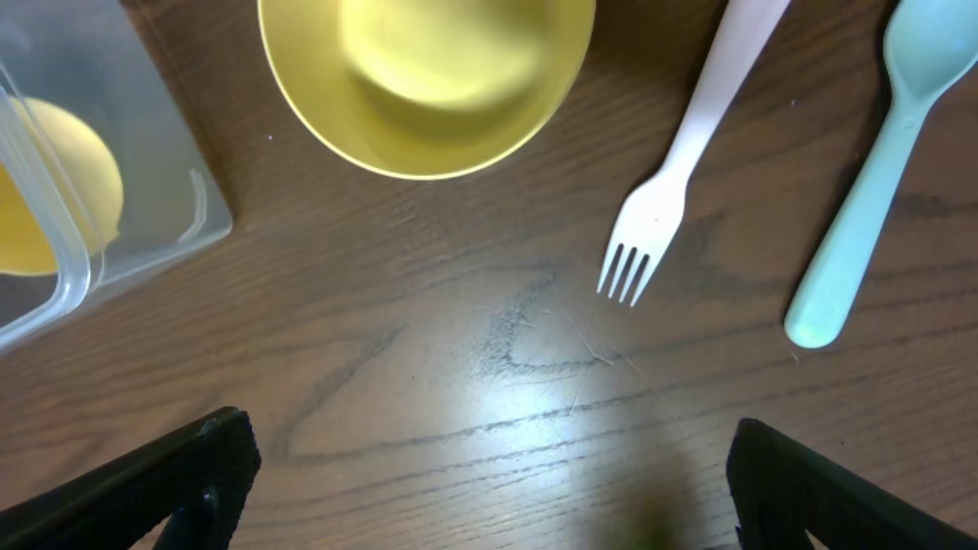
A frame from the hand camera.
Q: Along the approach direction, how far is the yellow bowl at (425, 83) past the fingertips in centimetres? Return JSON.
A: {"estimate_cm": 16.0}
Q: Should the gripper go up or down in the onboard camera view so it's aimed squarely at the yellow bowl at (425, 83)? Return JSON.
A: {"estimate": "up"}
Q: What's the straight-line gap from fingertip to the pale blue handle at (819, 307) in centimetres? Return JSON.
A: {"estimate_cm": 18.6}
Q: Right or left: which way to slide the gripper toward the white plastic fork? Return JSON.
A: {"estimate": "right"}
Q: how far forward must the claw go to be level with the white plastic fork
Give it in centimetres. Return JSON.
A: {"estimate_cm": 13.4}
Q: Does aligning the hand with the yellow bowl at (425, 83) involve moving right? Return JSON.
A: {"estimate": false}
